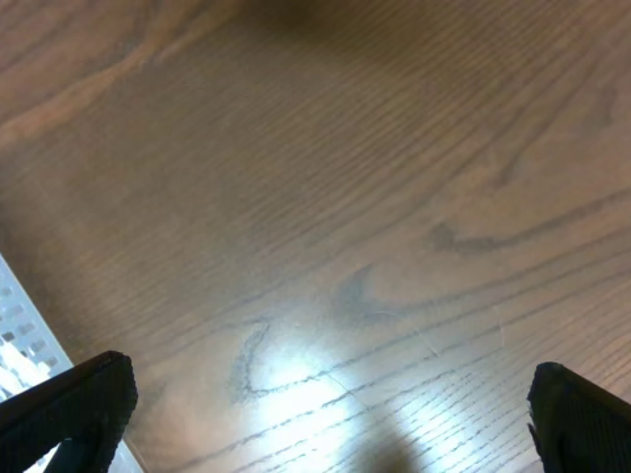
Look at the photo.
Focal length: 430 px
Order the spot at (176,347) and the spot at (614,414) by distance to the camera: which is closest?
the spot at (614,414)
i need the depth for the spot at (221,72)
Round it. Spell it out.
twenty-seven centimetres
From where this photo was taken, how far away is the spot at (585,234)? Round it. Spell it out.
twenty-seven centimetres
